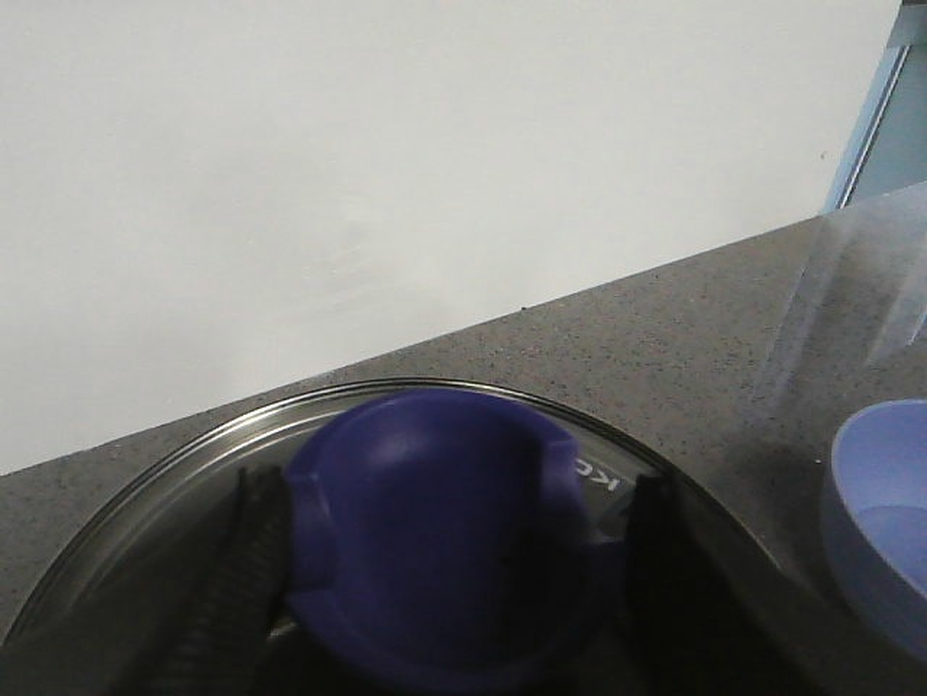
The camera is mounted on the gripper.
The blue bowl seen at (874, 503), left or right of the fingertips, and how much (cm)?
right by 20.4
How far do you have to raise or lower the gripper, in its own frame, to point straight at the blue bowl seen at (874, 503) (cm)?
down by 13.7
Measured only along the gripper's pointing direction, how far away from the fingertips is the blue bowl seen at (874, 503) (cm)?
19.9
